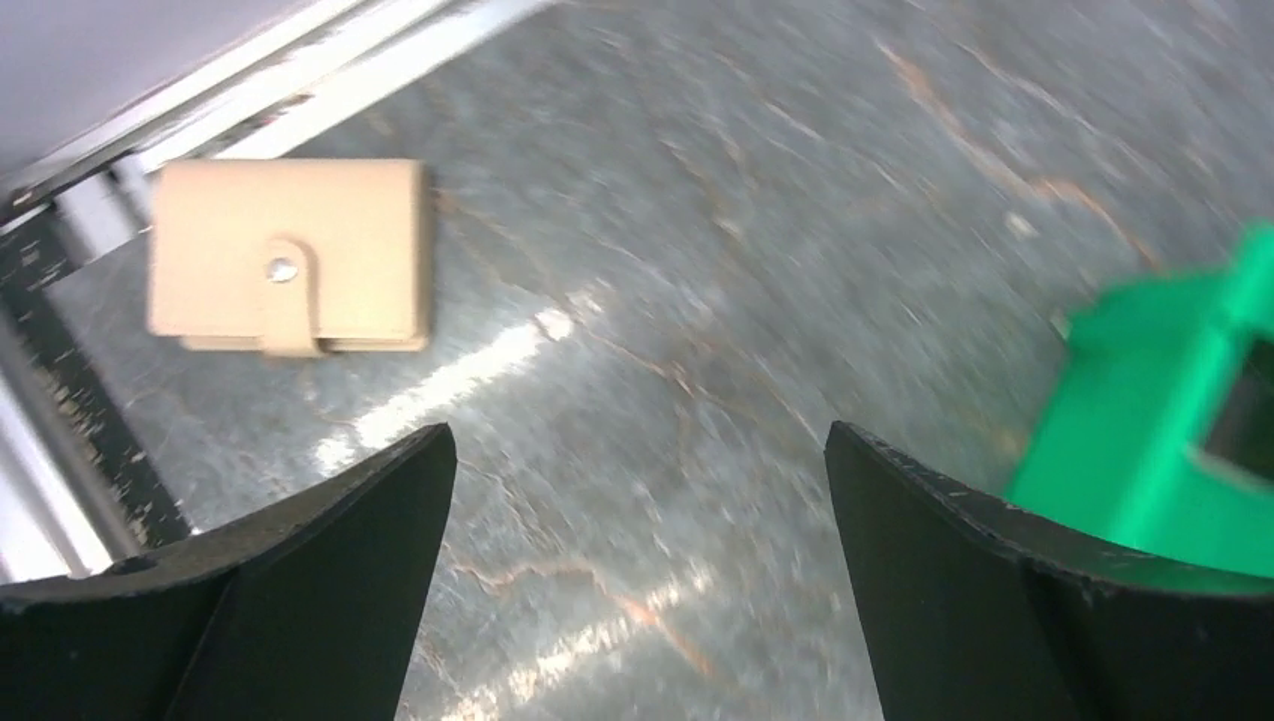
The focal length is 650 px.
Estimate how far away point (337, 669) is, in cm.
9.4
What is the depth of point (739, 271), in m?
0.281
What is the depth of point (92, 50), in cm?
28.1
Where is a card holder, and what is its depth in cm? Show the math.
Pixel: (289, 239)
Endpoints: (150, 258), (430, 258)
Apparent size = 430 − 150 = 280 px
Physical size ≈ 10.9 cm
Depth = focal length × physical size ÷ apparent size = 650 × 10.9 ÷ 280 = 25.3 cm
